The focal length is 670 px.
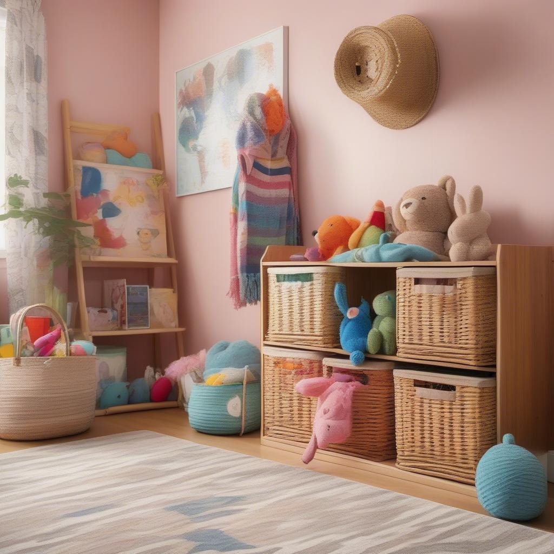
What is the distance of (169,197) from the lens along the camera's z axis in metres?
3.71

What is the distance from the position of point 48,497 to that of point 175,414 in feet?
4.25

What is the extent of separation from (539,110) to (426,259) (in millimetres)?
591

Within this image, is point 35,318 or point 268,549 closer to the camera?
point 268,549

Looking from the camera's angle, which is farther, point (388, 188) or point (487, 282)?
point (388, 188)

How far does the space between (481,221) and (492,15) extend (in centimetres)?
74

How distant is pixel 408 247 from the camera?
212 cm

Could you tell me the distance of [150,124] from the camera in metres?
3.78

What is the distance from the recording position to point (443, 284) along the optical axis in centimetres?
203

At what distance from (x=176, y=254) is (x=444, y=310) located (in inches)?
78.4

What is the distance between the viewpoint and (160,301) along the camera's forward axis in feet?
11.4

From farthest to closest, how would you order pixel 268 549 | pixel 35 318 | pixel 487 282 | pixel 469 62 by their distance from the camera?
pixel 35 318, pixel 469 62, pixel 487 282, pixel 268 549

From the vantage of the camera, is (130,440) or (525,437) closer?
(525,437)

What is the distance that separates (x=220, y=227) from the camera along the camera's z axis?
3373 millimetres

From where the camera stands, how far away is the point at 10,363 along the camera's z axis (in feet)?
8.33

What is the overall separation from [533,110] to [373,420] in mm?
1124

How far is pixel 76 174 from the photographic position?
3.37 meters

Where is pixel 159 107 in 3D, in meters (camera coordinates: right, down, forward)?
(-0.66, -0.96, 3.79)

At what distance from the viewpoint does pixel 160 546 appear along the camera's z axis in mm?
1514

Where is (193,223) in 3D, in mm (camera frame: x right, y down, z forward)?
(-442, -282, 3553)

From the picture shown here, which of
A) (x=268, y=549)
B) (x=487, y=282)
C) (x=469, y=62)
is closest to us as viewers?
(x=268, y=549)

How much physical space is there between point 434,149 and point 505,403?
0.98 metres

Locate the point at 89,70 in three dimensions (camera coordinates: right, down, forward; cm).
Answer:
(-99, -109, 354)
